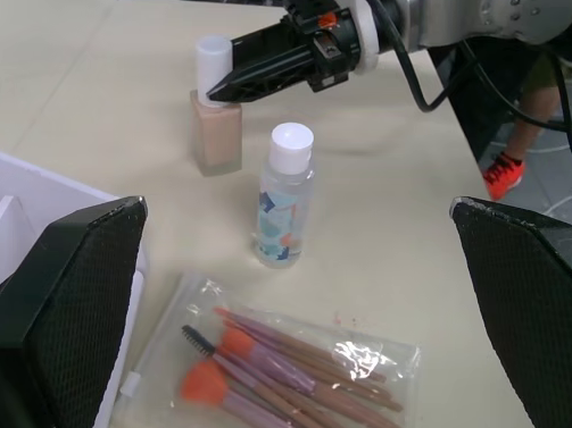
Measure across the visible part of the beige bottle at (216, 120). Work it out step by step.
Real size ≈ 10.5 cm
Edges: (212, 36), (220, 174)
Size in the image = √((220 - 212)² + (174 - 36)²) = 138 px
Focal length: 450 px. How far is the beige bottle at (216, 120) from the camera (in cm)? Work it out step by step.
Distance = focal length · real size / size in the image = 450 · 10.5 / 138 = 34.2 cm
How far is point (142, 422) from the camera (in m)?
0.220
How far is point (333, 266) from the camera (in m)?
0.299
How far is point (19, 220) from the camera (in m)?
0.227
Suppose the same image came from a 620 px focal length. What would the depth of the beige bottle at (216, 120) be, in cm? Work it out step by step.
Distance = focal length · real size / size in the image = 620 · 10.5 / 138 = 47.2 cm
